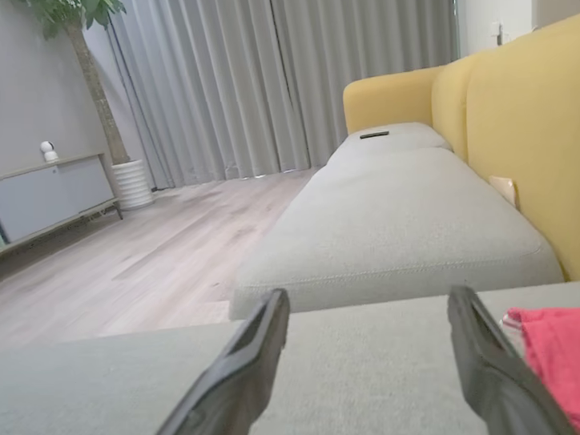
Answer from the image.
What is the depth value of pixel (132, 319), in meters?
That's 1.464 m.
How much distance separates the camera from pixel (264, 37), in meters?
It's 3.693 m away.
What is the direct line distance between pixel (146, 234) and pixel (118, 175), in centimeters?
I'd say 98.0 cm.
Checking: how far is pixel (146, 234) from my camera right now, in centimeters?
Its depth is about 265.2 cm.
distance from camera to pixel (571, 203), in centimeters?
It's roughly 55.3 cm from the lens.
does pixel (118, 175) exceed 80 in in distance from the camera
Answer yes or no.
Yes
